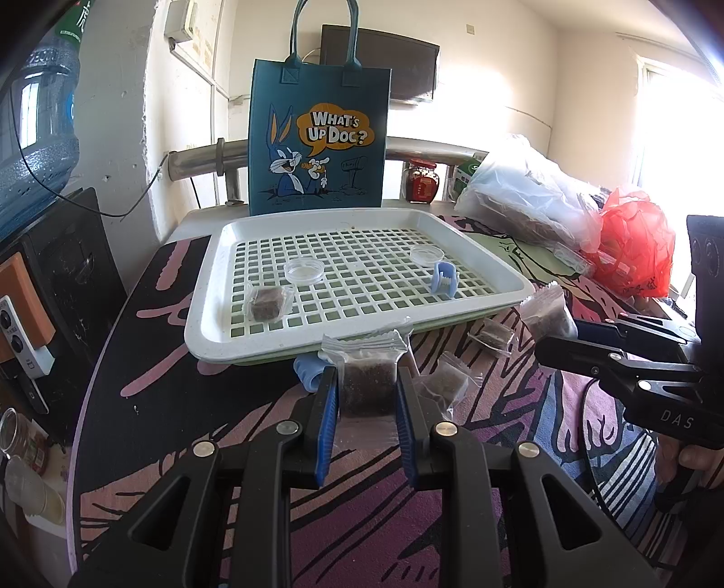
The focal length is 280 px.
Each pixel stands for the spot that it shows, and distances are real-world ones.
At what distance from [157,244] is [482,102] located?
2.14 meters

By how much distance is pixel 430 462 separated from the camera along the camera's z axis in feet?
0.22

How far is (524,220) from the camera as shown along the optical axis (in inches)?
17.39

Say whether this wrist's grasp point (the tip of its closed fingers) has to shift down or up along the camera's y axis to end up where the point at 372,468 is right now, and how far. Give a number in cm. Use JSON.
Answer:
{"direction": "down", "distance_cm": 5.9}

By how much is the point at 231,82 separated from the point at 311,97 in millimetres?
1208

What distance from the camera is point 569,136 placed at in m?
1.57

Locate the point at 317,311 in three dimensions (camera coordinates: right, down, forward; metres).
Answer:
(-0.038, 0.007, 0.230)

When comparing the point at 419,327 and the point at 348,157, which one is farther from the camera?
the point at 348,157

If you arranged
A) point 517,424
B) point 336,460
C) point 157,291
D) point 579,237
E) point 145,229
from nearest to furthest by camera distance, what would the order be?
point 336,460 → point 517,424 → point 157,291 → point 145,229 → point 579,237

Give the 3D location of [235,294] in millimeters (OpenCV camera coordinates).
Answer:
(-120, -9, 242)

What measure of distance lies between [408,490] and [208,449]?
11.1 centimetres

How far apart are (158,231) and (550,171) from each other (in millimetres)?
731

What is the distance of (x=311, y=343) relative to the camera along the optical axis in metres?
0.17

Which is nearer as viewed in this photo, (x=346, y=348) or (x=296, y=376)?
(x=346, y=348)

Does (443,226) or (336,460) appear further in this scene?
(443,226)

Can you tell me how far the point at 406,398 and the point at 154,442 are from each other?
161 millimetres

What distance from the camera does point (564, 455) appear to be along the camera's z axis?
13.5 cm

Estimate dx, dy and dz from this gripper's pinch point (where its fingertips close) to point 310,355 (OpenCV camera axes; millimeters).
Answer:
(-34, -1, 45)

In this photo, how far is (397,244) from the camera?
357 mm

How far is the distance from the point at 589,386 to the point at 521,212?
37.6 cm

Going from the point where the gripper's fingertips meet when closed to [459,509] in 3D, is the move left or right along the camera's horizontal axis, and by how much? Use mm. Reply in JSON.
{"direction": "right", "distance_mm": 22}

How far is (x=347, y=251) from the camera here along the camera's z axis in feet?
1.08

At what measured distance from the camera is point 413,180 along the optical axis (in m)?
0.57

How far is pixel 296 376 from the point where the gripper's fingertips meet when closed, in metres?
0.07

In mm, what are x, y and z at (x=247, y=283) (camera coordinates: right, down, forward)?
(-115, -20, 258)

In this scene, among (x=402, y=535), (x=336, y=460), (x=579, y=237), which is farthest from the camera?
(x=579, y=237)

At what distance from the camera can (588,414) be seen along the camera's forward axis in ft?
0.52
